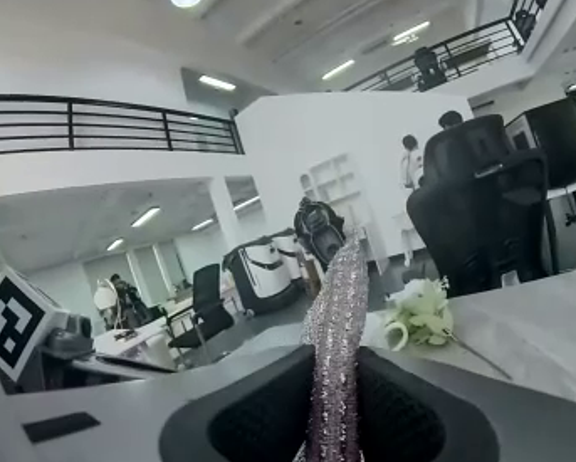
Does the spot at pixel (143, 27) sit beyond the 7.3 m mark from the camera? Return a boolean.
false
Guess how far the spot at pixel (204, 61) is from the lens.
4.41 m
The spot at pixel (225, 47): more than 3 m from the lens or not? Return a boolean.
true
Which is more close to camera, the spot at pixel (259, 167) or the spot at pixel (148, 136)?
the spot at pixel (148, 136)
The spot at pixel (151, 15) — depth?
3.63 m
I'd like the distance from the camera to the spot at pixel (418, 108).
3.16 m
